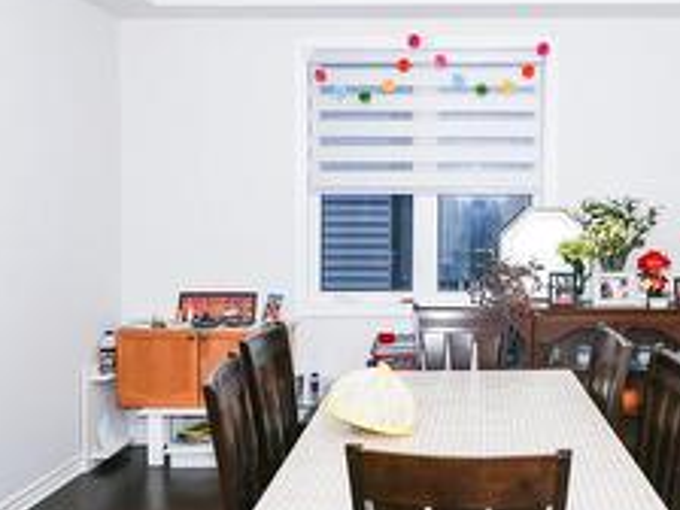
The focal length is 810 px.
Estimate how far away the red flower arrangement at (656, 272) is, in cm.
421.1
